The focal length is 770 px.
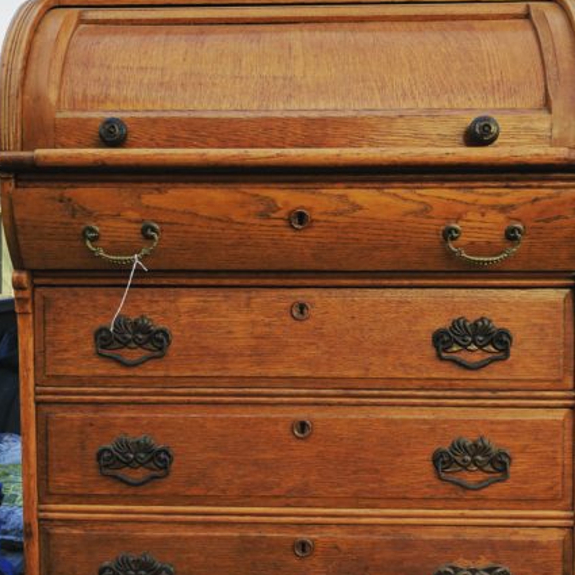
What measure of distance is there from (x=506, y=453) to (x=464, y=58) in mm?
969

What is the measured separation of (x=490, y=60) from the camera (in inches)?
74.3

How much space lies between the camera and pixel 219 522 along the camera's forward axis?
194 cm

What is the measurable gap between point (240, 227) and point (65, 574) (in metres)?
0.99

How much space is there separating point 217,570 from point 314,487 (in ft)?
1.06

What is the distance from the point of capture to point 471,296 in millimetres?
1889

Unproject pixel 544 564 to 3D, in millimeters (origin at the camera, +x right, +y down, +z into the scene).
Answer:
(637, 687, 1902)

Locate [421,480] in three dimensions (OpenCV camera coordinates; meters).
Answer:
(0.33, 0.48, 1.91)

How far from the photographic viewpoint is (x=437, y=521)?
75.0 inches

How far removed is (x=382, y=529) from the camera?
75.5 inches

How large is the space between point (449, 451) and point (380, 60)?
98cm

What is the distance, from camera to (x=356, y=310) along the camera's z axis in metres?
1.90

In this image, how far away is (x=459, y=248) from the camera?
6.01ft

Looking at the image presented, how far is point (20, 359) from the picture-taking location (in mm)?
1922

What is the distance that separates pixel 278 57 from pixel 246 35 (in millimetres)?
126

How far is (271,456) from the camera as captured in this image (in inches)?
75.8

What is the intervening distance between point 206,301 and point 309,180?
392 millimetres

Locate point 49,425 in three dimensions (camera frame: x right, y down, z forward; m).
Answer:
(-0.60, 0.35, 1.95)
